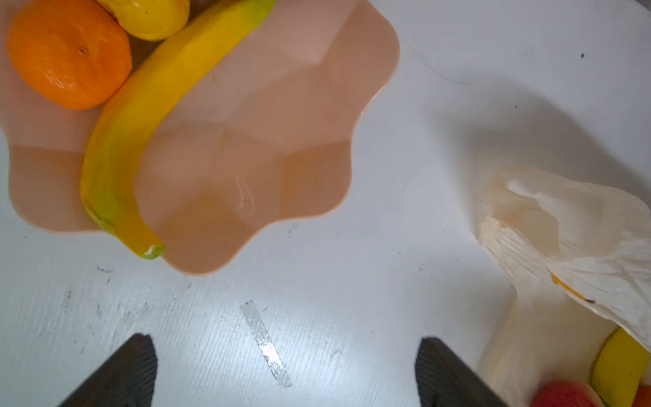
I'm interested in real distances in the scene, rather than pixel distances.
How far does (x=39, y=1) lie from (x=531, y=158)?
409 mm

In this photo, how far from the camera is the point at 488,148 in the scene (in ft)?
1.070

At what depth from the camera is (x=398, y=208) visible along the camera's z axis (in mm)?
307

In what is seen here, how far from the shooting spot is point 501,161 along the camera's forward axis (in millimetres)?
334

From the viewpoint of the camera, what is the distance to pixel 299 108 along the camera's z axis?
0.240m

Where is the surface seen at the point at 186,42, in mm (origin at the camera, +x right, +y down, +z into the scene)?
(-90, -97, 190)

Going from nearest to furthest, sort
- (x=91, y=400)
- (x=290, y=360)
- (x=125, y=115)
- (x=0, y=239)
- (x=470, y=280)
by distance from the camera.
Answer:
(x=91, y=400), (x=125, y=115), (x=0, y=239), (x=290, y=360), (x=470, y=280)

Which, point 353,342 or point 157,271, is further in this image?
point 353,342

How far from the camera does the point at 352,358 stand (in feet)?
1.064

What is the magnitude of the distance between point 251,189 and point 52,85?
13.2 centimetres

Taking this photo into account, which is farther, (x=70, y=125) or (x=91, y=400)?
(x=70, y=125)

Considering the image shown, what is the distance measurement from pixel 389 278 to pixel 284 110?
0.584 ft

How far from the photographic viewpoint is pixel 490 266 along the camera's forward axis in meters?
0.356

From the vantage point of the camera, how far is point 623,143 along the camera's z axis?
380 mm

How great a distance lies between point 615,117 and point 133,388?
18.57 inches

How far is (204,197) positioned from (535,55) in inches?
12.94

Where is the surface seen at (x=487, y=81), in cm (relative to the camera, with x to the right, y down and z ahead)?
(14.8, -10.8, 31.0)

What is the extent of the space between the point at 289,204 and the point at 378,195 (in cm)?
10.2

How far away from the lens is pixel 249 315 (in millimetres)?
281

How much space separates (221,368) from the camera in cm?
28.2

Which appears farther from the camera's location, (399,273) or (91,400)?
(399,273)

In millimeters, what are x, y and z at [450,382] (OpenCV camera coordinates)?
(29, 39, 84)

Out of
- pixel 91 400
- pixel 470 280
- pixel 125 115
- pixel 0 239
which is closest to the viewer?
pixel 91 400
